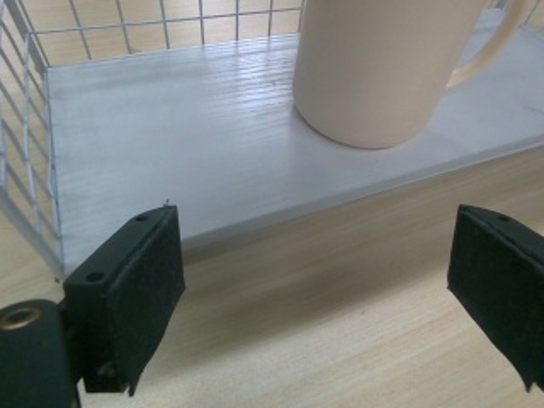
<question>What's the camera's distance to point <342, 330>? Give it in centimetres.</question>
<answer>roughly 16.5 cm</answer>
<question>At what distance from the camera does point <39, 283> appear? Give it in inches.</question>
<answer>roughly 6.5 in</answer>
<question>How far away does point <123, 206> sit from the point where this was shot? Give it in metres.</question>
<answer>roughly 0.175 m</answer>
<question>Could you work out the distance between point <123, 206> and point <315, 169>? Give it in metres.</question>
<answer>roughly 0.099 m</answer>
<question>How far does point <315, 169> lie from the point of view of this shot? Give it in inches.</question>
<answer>roughly 7.8 in</answer>
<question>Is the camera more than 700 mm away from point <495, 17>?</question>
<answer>no</answer>
